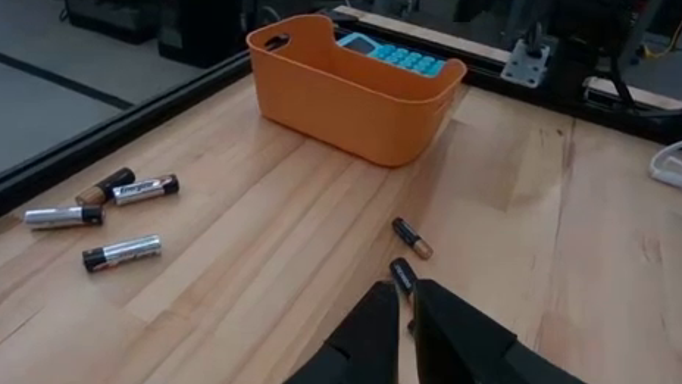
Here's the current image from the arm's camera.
**Say the depth of point column 319, row 318. (in metres) Answer in a sentence.**
The distance between the lens and point column 319, row 318 is 0.314 m.

**How far does the camera sit from point column 43, row 264? (in metres) Tell me briefly.**
Point column 43, row 264 sits 0.325 m from the camera.

**Does the camera see point column 329, row 175 from a shorter distance than point column 665, row 356?**
No.

**Give me the range from the camera to point column 155, row 69. (in metres) Tell me briefly.**
The depth at point column 155, row 69 is 2.454 m.

**Distance of point column 569, row 252 from camera < 0.2 m?**
No.

